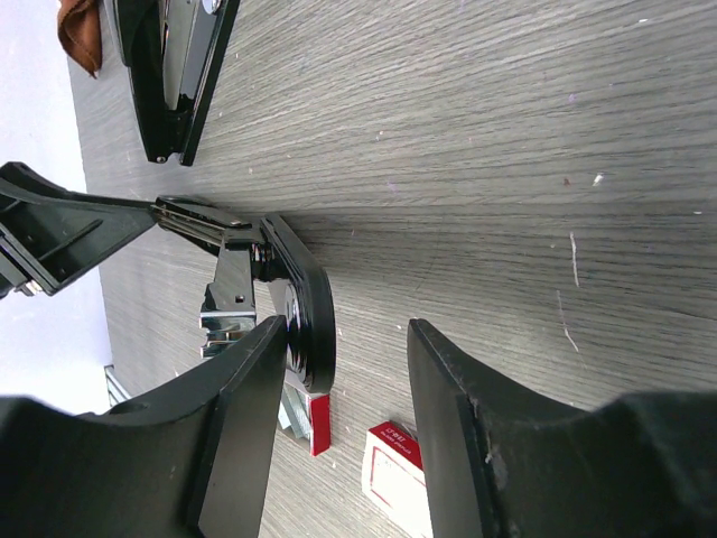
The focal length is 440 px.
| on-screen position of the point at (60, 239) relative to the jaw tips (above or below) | Above. |
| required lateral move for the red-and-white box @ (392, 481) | Right. |
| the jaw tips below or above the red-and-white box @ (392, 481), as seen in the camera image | Above. |
